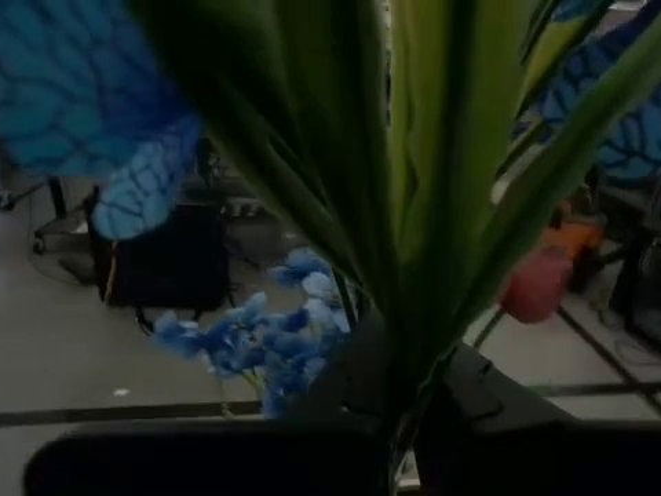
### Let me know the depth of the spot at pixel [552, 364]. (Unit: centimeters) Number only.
203

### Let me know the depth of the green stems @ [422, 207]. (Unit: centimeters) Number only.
8

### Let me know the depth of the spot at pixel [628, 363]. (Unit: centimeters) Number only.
206

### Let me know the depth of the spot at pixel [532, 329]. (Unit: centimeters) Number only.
230

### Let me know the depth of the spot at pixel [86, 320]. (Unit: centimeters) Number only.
217

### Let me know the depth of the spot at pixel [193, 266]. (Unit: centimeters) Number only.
215

